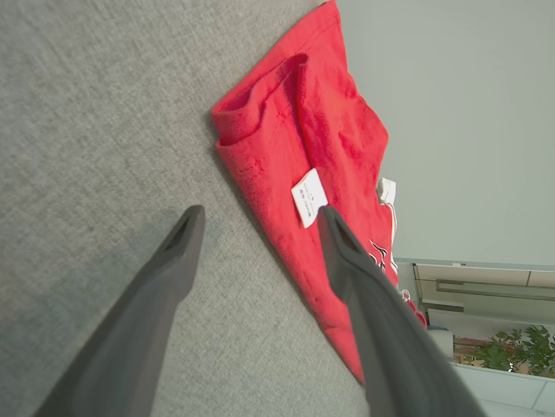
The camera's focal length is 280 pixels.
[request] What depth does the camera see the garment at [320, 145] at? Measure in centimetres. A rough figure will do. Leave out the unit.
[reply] 17
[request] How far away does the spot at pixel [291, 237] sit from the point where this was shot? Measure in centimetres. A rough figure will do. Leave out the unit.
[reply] 15
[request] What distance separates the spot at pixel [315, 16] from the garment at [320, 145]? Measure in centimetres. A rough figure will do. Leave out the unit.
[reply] 10
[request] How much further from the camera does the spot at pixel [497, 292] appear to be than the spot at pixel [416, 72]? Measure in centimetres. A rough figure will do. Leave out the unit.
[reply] 347
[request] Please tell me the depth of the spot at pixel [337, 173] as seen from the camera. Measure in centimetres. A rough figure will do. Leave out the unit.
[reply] 18
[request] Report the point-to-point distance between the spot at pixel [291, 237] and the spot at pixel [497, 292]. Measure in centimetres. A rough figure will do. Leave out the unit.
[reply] 505
